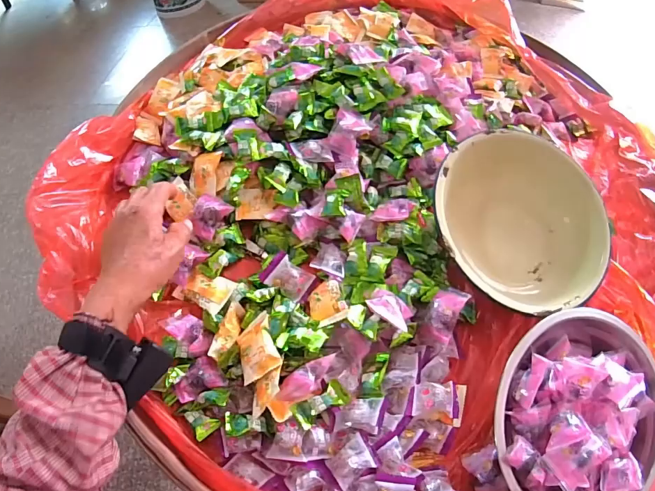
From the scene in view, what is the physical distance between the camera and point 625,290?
0.425 m

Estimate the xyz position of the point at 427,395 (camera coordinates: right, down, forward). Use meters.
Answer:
(0.095, 0.135, 0.369)

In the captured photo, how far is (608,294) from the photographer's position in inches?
17.36

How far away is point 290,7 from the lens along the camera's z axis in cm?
64.0

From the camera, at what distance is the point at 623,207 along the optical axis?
1.677 ft

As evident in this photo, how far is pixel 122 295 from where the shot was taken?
0.294 m

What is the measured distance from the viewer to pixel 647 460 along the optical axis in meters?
0.303

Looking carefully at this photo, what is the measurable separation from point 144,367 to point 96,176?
275 millimetres

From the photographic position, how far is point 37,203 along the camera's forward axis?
389 mm

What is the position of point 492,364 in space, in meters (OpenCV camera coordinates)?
(0.172, 0.117, 0.405)

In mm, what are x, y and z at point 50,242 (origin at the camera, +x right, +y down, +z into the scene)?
(-289, -10, 383)

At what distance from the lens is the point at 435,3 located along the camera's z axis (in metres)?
0.667

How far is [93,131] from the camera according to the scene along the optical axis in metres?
0.451

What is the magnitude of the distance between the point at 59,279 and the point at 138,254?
0.142m
